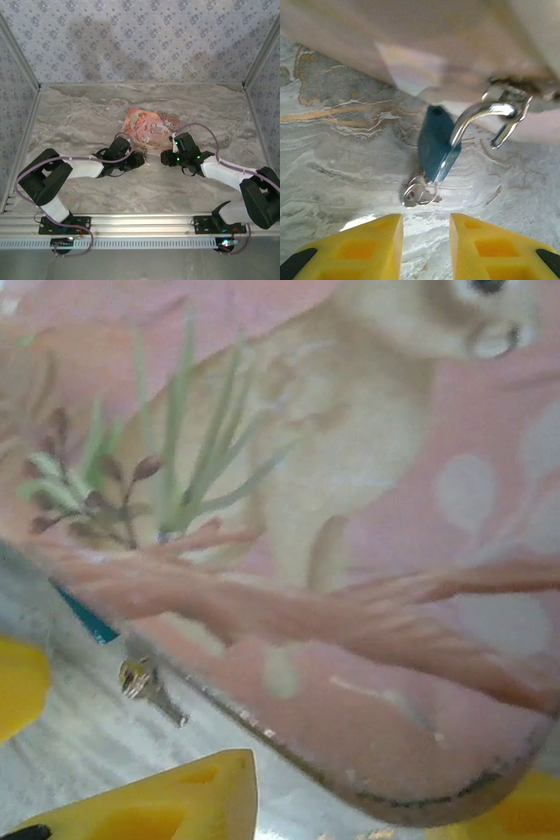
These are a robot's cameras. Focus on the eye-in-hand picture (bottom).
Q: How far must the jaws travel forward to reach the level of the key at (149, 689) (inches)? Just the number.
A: 2.7
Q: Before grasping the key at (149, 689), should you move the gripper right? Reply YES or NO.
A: NO.
